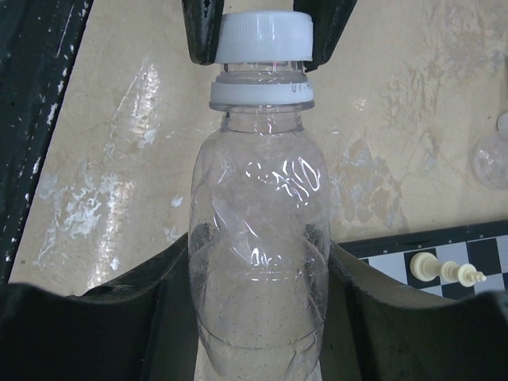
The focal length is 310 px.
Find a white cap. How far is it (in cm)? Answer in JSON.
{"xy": [262, 36], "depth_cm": 7.8}
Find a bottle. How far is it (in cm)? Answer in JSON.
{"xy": [259, 226], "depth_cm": 8.6}
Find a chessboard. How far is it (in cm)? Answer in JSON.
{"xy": [479, 245], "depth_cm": 30.2}
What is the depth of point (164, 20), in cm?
27.6
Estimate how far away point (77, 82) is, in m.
0.256
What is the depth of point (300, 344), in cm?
9.6
